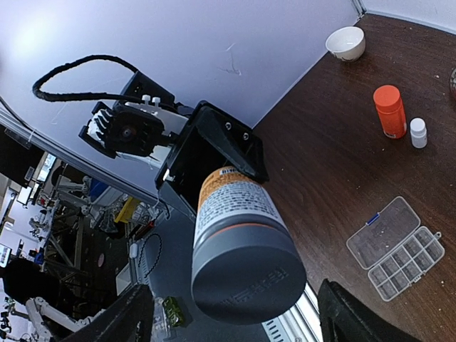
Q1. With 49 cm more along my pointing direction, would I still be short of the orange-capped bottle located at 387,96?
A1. Nope.

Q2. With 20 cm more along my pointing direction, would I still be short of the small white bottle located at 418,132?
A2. Yep.

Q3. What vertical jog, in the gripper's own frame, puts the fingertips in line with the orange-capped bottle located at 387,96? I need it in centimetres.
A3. Up: 6.3 cm.

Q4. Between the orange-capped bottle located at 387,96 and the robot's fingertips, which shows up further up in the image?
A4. The orange-capped bottle located at 387,96.

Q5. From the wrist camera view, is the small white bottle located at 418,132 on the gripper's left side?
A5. Nope.

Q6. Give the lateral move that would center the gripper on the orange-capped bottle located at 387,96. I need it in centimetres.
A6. Right: 27.1 cm.

